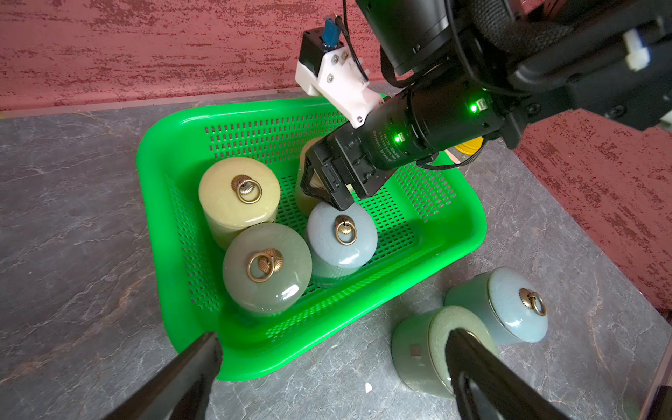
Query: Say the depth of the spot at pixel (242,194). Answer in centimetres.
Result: The camera is 23.6 cm from the spot at pixel (242,194).
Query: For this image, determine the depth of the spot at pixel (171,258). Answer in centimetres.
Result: About 19.5 cm from the camera.
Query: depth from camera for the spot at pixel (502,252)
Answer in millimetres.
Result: Approximately 428 mm.
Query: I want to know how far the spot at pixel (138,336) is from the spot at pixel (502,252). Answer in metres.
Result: I get 0.541 m.
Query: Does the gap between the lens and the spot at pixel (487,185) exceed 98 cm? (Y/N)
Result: N
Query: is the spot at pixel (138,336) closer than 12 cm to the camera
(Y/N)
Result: N
